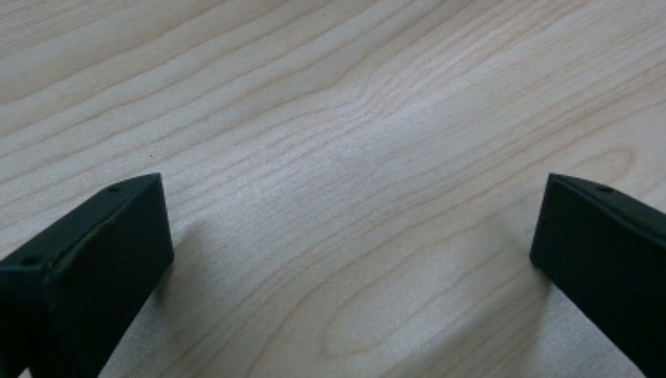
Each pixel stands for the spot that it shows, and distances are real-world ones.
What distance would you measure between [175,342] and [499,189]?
9.5 centimetres

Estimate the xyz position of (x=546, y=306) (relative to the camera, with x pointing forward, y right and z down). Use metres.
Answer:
(0.095, 0.053, 0.029)

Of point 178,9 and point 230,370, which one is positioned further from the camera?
point 178,9

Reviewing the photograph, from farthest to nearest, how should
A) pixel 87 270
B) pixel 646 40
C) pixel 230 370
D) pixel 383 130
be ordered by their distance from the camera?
pixel 646 40 > pixel 383 130 > pixel 230 370 > pixel 87 270

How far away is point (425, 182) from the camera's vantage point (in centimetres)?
10.9

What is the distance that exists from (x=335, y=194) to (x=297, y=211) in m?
0.012

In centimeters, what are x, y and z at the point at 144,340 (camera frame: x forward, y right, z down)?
(8.8, -4.5, 3.6)

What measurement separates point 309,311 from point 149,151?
0.217ft

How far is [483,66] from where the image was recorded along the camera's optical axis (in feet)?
0.423

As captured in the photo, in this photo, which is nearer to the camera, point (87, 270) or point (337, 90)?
point (87, 270)

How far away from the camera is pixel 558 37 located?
0.137 m

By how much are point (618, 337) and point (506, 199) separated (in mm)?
45

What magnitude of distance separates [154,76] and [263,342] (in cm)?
9.1

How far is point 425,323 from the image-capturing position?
0.302 ft

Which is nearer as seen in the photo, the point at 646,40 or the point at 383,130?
the point at 383,130

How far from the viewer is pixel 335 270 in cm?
9.7

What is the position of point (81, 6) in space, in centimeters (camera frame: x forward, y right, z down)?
(13.3, -9.2, -6.7)

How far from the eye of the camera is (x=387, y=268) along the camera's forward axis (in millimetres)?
97

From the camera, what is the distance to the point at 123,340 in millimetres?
87

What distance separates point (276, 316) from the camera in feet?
0.300

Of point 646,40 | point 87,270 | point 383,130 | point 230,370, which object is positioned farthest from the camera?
point 646,40

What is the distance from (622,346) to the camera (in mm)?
69
